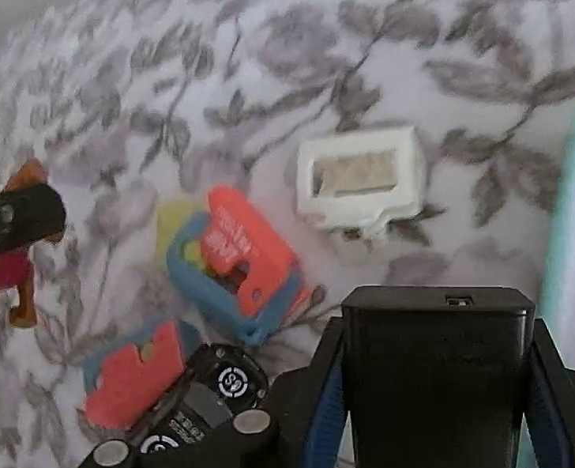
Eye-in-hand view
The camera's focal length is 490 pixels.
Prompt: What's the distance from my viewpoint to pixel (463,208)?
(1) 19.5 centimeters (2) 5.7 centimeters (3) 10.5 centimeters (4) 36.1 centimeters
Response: (1)

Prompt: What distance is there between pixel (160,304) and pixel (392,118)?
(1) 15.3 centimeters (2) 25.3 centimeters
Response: (1)

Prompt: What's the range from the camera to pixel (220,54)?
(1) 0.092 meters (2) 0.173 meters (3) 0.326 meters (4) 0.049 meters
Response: (3)

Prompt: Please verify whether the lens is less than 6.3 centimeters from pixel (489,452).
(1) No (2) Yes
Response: (1)

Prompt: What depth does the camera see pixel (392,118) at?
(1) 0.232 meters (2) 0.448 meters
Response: (1)

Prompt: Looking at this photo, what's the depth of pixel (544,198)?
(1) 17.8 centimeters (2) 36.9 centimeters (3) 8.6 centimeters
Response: (1)

